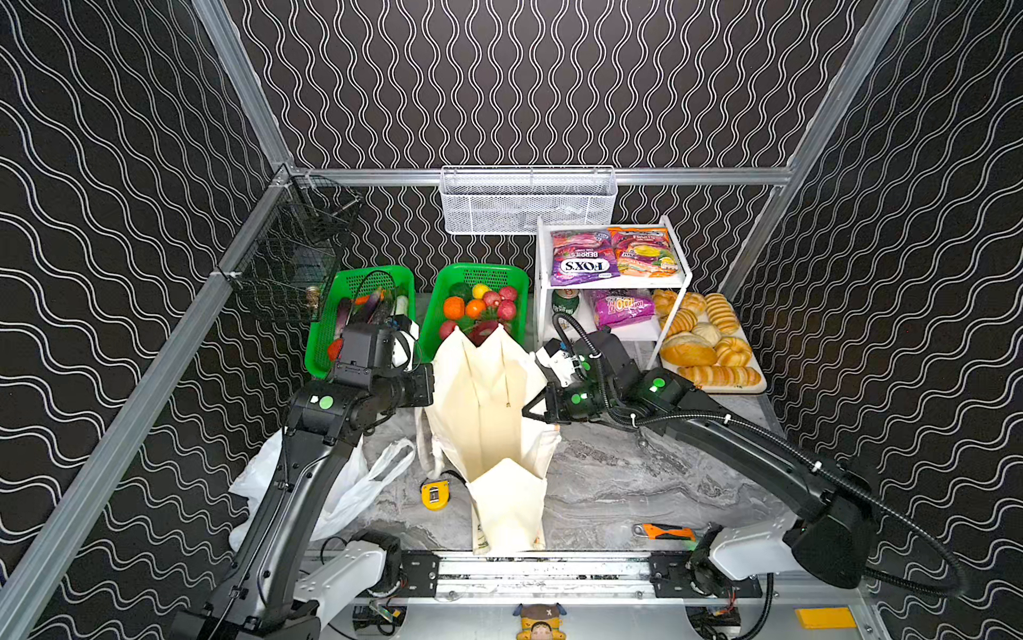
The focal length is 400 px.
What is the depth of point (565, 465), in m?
0.90
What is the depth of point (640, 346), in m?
1.10
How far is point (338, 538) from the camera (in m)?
0.75
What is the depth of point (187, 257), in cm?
66.5
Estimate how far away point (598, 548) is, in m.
0.80
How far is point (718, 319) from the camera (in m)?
1.13
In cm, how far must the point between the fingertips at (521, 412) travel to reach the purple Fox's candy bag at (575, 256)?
32.6
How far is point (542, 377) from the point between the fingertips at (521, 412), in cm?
7.5
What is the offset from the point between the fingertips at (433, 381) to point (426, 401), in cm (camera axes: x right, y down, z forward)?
1.0, 2.0, -10.7
